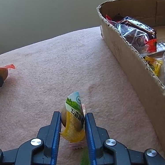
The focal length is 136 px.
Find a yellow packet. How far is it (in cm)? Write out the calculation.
Pixel: (74, 121)
Endpoints: (61, 118), (84, 116)
Apparent span = sqrt((84 - 61)^2 + (118 - 116)^2) = 23 px
Actual span ≈ 1.9 cm
Depth = focal length * actual span / apparent span = 136 * 1.9 / 23 = 11.2 cm
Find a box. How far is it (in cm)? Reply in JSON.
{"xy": [154, 95], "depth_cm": 9.0}
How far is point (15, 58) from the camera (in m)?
0.254
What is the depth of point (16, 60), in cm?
24.9
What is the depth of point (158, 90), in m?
0.079
